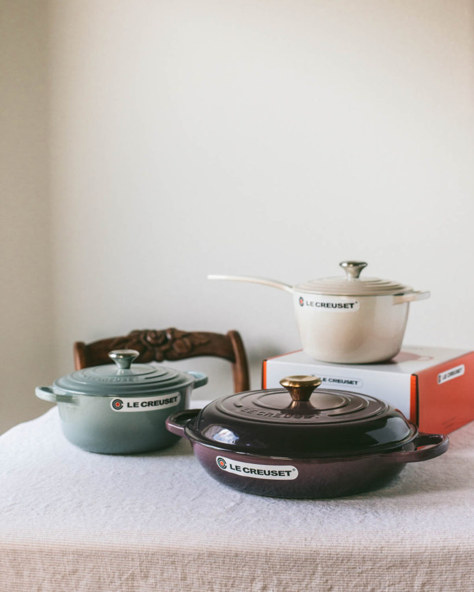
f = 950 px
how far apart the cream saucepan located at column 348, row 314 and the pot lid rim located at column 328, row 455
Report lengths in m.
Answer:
0.37 m
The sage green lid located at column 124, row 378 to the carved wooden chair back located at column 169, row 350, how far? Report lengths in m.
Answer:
1.05 m
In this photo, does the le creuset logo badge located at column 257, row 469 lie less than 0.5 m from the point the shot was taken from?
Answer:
no
